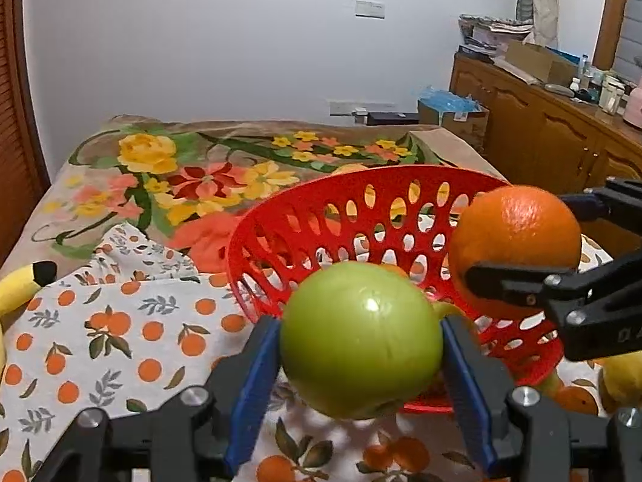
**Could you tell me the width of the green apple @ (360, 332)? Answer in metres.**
~0.047 m

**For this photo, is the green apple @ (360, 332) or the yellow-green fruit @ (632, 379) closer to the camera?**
the green apple

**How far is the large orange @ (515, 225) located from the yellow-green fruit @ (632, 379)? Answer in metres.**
~0.186 m

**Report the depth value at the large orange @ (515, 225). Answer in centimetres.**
~18.0 cm

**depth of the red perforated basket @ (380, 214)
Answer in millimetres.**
~344 mm

